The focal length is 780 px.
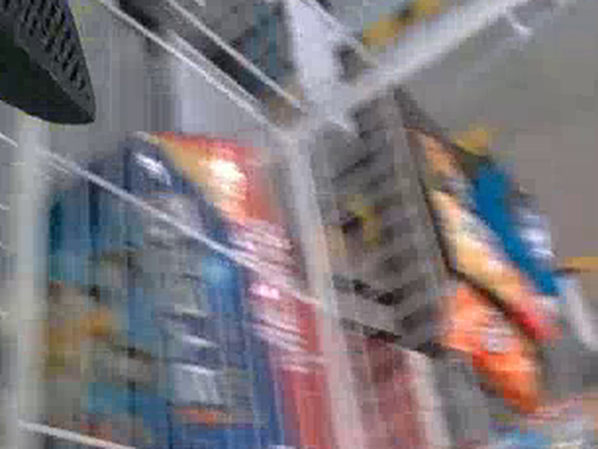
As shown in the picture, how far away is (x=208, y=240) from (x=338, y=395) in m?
0.145

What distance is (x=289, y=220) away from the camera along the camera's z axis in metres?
0.651

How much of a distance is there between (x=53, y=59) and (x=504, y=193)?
1.764 meters

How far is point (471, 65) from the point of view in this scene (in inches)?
80.54

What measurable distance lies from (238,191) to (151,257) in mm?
93

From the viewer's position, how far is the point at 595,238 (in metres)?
2.425

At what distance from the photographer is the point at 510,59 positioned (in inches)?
80.03

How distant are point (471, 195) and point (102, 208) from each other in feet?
3.987

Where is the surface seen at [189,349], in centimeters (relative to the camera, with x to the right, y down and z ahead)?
(-7.3, 8.5, 52.8)

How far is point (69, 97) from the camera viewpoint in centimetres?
15.3

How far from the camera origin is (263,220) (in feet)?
2.017

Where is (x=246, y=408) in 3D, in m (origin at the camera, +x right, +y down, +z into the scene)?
(-0.035, 0.125, 0.520)

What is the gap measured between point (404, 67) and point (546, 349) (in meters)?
1.127

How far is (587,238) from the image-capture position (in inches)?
95.45

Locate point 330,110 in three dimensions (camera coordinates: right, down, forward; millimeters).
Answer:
(28, -96, 680)

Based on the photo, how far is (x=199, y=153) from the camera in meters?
0.614

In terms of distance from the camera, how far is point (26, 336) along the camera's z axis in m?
0.359

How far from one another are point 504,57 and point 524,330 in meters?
0.811
